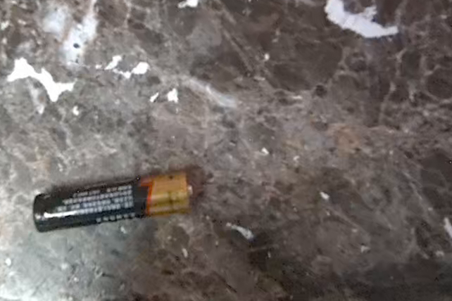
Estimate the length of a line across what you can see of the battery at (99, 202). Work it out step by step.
Actual span ≈ 4.4 cm
Edge pixels: (33, 212), (193, 190)
Span in pixels = √((193 - 33)² + (212 - 190)²) = 162 px
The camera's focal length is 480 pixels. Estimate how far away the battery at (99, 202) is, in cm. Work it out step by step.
Distance from the camera = focal length · actual span / span in pixels = 480 · 4.4 / 162 = 13.0 cm
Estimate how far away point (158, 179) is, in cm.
12.9
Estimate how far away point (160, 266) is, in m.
0.135
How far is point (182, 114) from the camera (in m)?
0.138
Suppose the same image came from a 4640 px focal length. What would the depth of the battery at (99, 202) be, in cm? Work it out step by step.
Distance from the camera = focal length · actual span / span in pixels = 4640 · 4.4 / 162 = 126.0 cm
